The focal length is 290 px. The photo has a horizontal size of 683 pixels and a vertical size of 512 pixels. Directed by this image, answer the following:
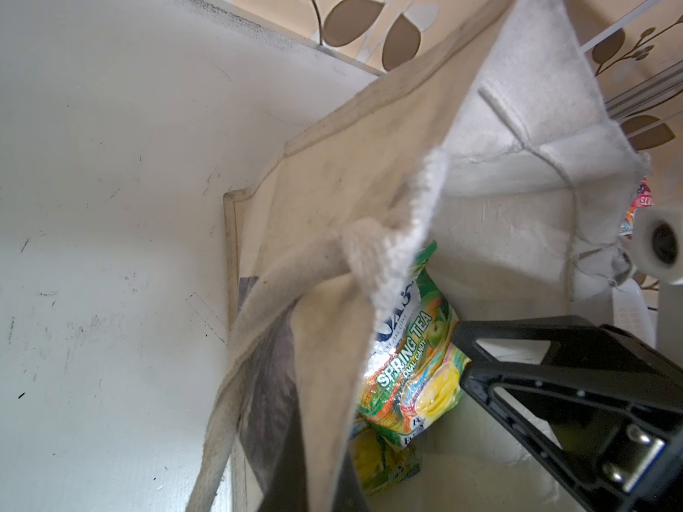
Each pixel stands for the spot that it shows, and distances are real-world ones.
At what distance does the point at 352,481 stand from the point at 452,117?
3.37 inches

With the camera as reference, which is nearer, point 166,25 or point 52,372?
point 52,372

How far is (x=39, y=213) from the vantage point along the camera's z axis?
23.8 cm

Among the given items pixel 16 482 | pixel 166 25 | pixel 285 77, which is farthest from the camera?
pixel 285 77

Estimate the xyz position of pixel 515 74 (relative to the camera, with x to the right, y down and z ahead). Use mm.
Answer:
(62, -61, 108)

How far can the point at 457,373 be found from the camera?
0.236 m

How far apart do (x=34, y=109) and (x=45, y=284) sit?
0.165m

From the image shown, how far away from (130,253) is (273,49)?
345mm

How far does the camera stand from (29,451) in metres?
0.203

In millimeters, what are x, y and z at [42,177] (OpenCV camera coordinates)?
(-283, -70, 245)

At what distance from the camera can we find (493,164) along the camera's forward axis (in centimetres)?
16.0

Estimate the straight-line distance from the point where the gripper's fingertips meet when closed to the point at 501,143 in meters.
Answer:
0.134

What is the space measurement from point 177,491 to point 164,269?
192mm

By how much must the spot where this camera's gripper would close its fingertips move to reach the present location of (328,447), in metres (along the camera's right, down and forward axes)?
(0.006, -0.010, -0.029)

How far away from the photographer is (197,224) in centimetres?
30.8

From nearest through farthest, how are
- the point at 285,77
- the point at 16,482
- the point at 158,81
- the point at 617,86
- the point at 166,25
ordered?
the point at 16,482, the point at 158,81, the point at 166,25, the point at 285,77, the point at 617,86

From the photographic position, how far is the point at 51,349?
0.222 meters

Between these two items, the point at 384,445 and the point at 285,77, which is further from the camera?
the point at 285,77

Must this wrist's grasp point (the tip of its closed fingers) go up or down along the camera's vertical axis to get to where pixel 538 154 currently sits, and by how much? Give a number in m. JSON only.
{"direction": "up", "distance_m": 0.096}

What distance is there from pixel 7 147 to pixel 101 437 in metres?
0.261

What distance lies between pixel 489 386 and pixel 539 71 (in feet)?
0.450

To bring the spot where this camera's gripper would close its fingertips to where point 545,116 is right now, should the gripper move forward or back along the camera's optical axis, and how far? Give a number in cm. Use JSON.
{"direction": "forward", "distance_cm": 3.1}

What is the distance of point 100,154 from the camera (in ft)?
0.899

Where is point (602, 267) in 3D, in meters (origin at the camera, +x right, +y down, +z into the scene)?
(0.173, 0.007, 0.207)

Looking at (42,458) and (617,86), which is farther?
(617,86)

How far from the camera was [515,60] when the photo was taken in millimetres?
104

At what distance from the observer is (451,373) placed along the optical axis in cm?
23.0
